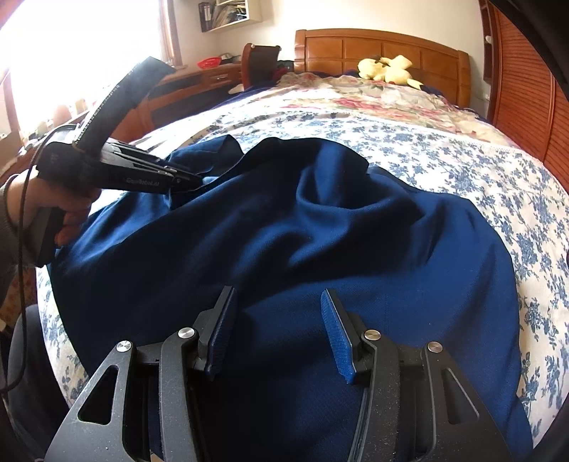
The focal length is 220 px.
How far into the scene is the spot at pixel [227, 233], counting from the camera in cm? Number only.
16.3

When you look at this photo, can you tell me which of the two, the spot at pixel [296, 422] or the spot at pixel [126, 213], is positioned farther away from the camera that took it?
spot at pixel [126, 213]

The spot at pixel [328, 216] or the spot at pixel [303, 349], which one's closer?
spot at pixel [303, 349]

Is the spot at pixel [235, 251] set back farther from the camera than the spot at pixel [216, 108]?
No

